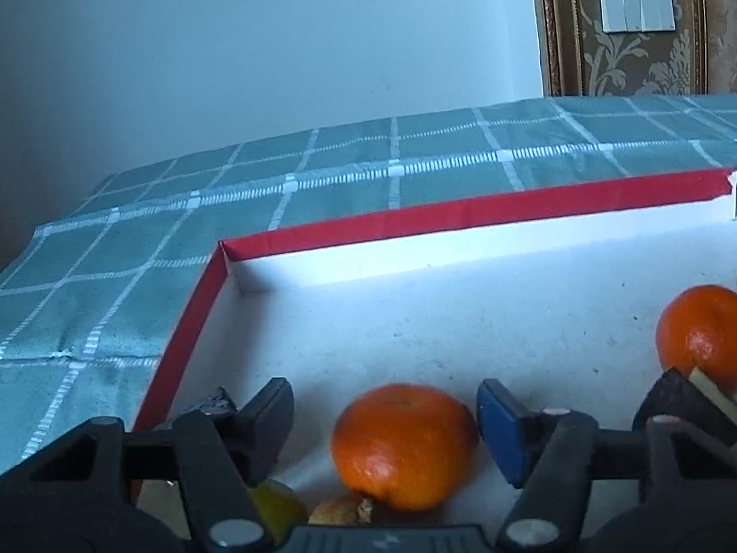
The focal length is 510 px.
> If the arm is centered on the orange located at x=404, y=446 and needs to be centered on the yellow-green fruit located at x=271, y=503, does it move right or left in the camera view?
left
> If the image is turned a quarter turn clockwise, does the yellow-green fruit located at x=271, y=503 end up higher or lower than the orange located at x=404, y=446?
higher
